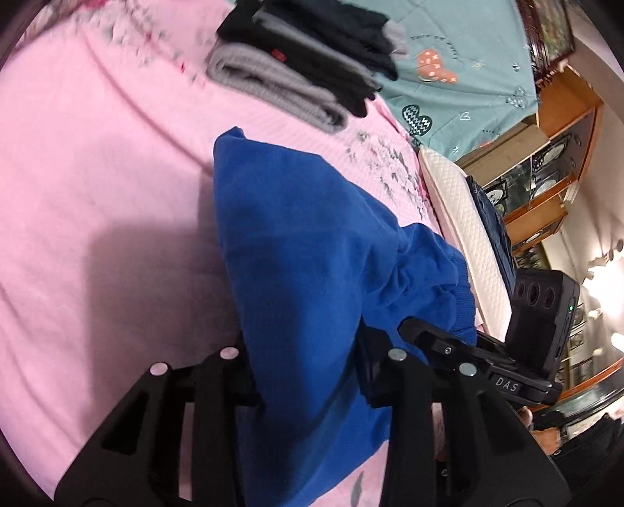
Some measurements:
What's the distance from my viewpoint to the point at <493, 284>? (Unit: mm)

572

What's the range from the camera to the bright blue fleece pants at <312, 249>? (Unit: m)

0.094

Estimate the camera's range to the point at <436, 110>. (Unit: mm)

660

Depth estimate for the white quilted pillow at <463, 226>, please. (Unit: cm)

61.3

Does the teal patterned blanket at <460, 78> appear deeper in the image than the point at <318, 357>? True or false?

true

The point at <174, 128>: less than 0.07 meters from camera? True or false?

false

